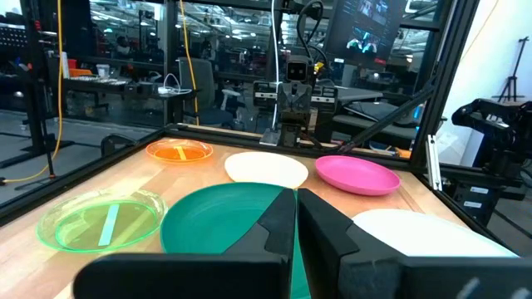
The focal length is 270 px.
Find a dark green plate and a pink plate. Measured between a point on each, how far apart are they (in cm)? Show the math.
Dark green plate: at (214, 214), depth ≈ 41.5 cm
Pink plate: at (357, 175), depth ≈ 66.1 cm
Difference in the image plane ≈ 30.5 cm
Depth difference = 66.1 − 41.5 = 24.6 cm
Total distance = √(difference in the image plane² + depth difference²) = √(30.5² + 24.6²) = 39.2 cm
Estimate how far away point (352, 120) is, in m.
1.052
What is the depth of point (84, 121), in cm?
346.3
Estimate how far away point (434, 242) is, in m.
0.436
